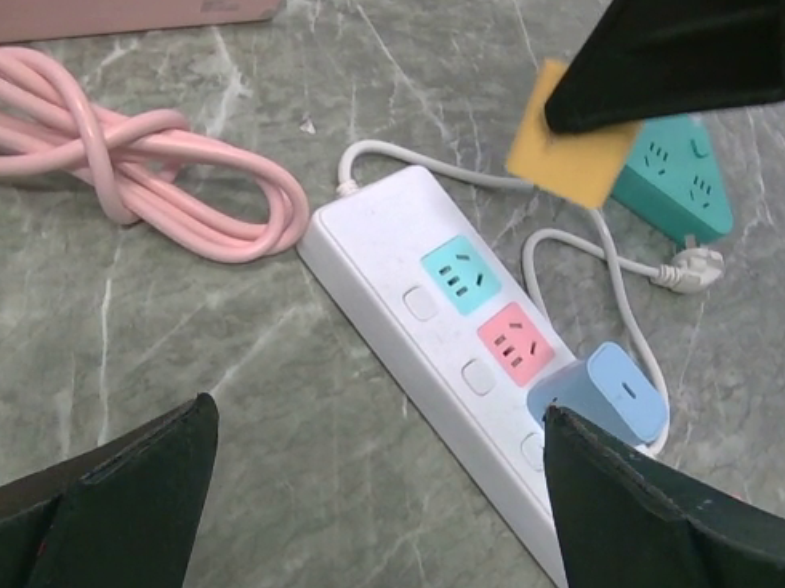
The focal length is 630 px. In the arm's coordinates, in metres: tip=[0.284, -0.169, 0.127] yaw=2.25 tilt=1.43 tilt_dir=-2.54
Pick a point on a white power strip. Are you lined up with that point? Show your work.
White power strip: at (410, 273)
Spot straight below the gripper: (249, 521)
Error right in the image ≈ 0.051 m
Error up in the image ≈ 0.111 m
Image right, in the arm's axes = (cos(yaw), sin(yaw)) = (cos(2.25), sin(2.25)) = (-0.628, 0.778)
Image up, in the arm's axes = (-sin(yaw), cos(yaw)) = (-0.778, -0.628)
Move = error right × image right + error up × image up = 0.051 × (-0.628, 0.778) + 0.111 × (-0.778, -0.628) = (-0.118, -0.030) m
Target = tip + move = (0.284, -0.169) + (-0.118, -0.030) = (0.166, -0.199) m
Length of the move = √((-0.118)² + (-0.030)²) = 0.122 m
Lined up (within 0.02 m)? 0.122 ≥ 0.02, so no
